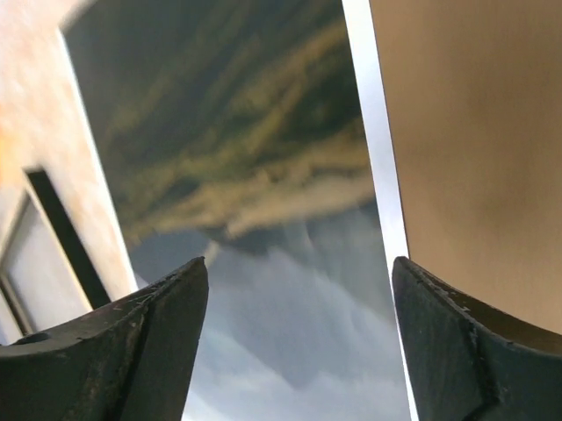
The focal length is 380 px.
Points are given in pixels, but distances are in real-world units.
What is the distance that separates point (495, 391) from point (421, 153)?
0.387 feet

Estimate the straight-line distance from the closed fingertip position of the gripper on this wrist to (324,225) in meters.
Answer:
0.07

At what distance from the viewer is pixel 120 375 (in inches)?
3.16

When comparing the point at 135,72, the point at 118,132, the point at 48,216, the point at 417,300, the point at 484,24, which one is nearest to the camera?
the point at 417,300

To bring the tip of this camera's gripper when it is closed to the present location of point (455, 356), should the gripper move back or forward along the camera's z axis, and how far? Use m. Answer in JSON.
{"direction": "back", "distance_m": 0.064}

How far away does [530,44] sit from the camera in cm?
12.9

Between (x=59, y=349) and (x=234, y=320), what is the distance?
230mm

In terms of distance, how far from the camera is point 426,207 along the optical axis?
0.17 meters

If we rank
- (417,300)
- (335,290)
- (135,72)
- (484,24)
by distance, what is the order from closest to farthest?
1. (417,300)
2. (484,24)
3. (335,290)
4. (135,72)

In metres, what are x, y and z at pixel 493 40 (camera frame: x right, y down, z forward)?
(0.080, -0.064, 0.137)

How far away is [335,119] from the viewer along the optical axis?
189 millimetres

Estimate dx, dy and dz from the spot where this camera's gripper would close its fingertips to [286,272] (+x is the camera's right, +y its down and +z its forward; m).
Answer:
(-0.004, 0.017, 0.091)

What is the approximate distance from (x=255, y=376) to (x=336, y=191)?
17.1 cm

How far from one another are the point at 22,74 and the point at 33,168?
10.8 cm

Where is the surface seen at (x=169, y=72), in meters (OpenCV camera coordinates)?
(-0.075, -0.094, 0.263)

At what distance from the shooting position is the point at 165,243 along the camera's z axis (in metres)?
0.32

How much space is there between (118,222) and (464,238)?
0.31 m

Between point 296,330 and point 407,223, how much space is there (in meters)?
0.11

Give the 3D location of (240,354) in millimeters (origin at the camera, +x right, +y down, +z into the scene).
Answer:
(-31, 112, 296)

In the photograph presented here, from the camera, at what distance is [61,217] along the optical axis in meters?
0.44

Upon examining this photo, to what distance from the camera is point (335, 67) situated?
0.18m

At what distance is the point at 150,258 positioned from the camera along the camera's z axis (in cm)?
34.7

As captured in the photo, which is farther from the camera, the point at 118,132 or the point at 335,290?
the point at 118,132

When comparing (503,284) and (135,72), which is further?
(135,72)

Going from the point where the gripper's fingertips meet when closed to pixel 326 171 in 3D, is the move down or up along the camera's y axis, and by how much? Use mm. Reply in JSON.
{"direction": "up", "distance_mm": 42}

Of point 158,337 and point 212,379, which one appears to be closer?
point 158,337

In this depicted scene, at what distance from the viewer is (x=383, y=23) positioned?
0.531 feet
